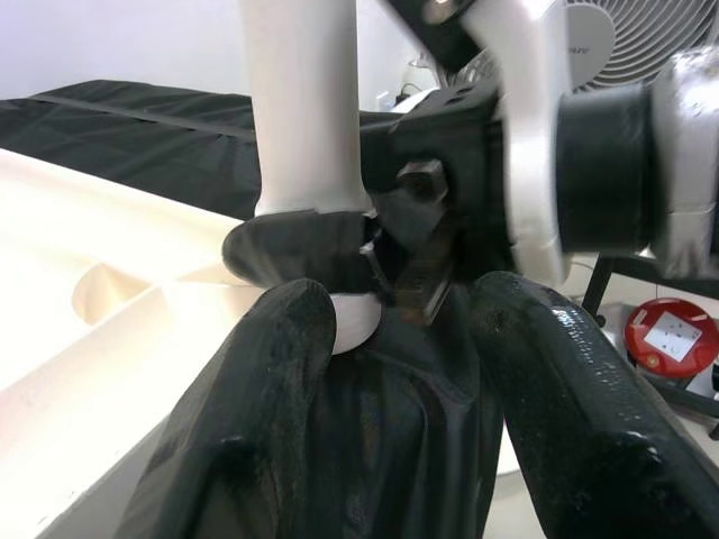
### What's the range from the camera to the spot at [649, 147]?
Approximately 10cm.

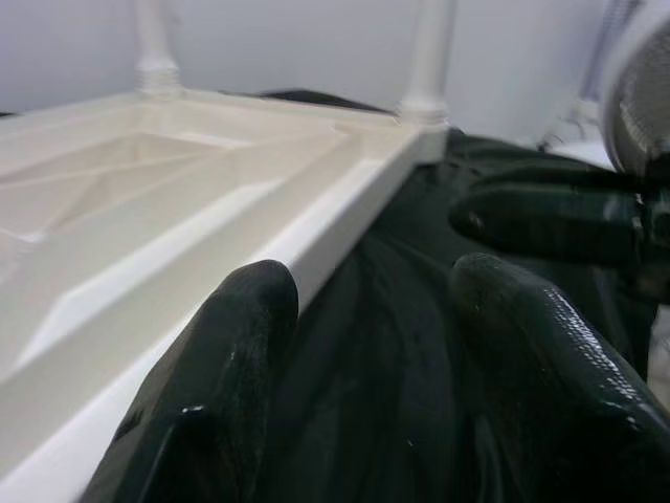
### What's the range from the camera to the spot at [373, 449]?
Approximately 16cm.

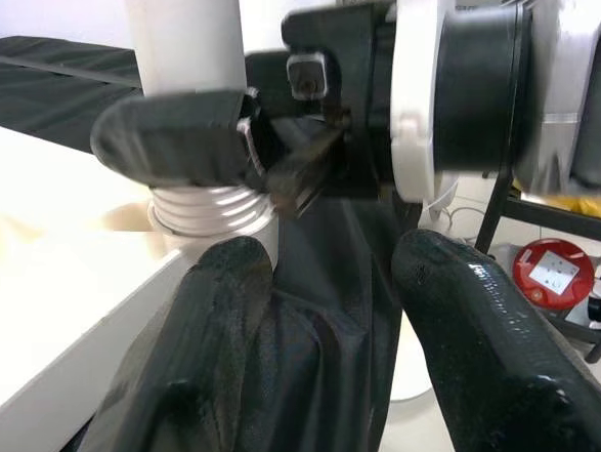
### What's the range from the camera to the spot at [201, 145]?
Approximately 11cm.

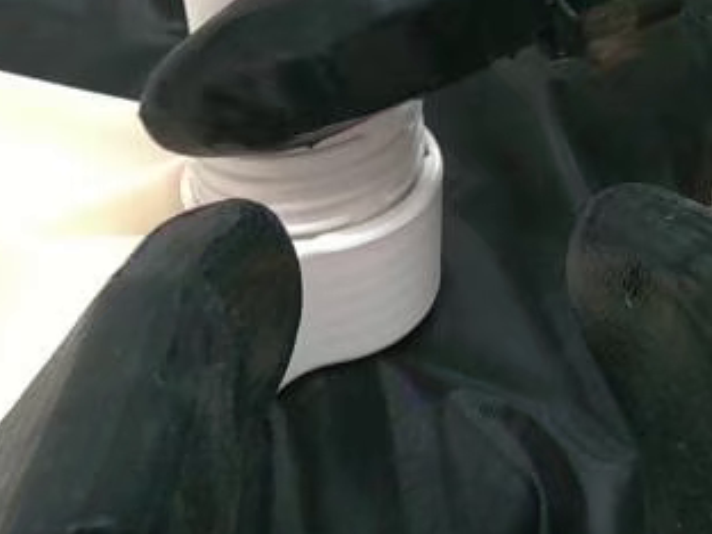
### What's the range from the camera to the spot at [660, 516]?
Approximately 9cm.

